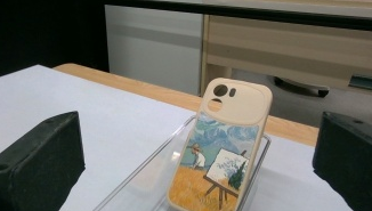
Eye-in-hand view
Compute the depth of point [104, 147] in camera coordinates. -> About 37.1 centimeters.
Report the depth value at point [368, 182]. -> About 7.0 centimeters.
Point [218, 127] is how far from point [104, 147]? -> About 18.4 centimeters.
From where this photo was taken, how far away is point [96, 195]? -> About 29.1 centimeters.
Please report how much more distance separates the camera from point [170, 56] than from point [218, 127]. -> About 140.9 centimeters.
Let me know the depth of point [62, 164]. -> About 7.1 centimeters.
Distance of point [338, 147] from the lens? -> About 7.8 centimeters.
